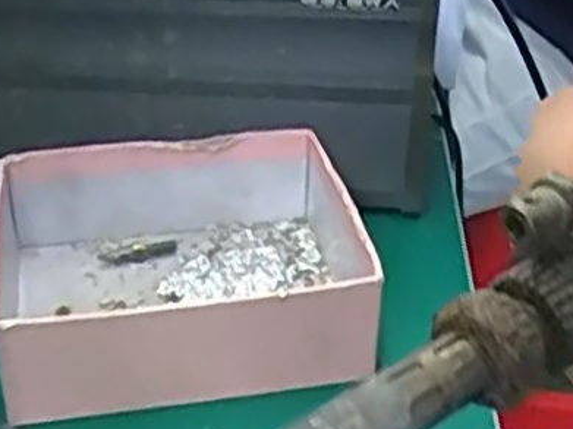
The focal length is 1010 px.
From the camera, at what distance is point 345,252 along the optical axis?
505 millimetres

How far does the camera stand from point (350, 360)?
1.429ft

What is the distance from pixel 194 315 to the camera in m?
0.40

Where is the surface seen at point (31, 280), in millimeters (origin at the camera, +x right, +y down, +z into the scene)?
(-123, 32, 483)

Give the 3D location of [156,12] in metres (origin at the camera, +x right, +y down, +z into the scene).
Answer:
(-0.064, -0.100, 0.493)

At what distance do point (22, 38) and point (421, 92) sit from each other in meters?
0.20

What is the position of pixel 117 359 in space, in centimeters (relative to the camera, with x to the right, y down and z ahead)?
(-6.8, 5.8, 40.4)

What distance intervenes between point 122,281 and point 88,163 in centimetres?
6.2

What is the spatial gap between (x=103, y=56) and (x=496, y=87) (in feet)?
1.76

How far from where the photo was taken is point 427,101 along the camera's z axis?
20.28 inches

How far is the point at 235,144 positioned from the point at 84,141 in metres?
0.08

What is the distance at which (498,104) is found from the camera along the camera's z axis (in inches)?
37.84

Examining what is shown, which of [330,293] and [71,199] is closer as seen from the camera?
[330,293]

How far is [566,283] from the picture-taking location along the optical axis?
179 mm

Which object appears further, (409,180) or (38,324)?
(409,180)

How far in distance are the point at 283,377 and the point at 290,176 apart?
0.432ft

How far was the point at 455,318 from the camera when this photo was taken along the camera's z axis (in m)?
0.17

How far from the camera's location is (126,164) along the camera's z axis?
1.657 ft

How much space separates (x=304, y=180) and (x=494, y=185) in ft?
1.46

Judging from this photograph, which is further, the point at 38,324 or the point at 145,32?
the point at 145,32

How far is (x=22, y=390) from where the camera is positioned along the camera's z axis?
0.40m
